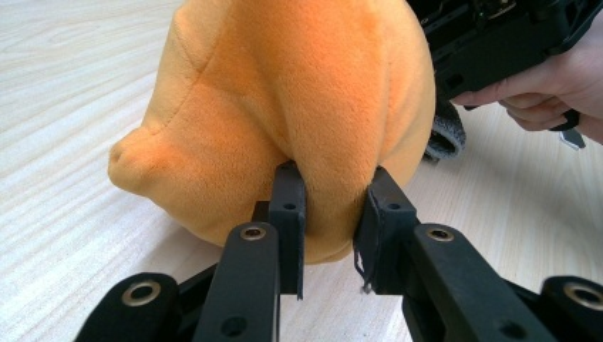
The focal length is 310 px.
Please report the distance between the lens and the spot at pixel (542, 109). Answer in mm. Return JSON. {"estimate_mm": 194}
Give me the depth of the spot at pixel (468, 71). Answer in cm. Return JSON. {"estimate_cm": 16}
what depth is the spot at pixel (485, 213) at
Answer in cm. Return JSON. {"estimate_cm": 22}
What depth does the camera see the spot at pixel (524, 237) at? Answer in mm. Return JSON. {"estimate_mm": 215}
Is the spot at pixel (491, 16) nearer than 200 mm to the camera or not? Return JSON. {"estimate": true}
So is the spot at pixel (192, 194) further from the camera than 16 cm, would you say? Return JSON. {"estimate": false}
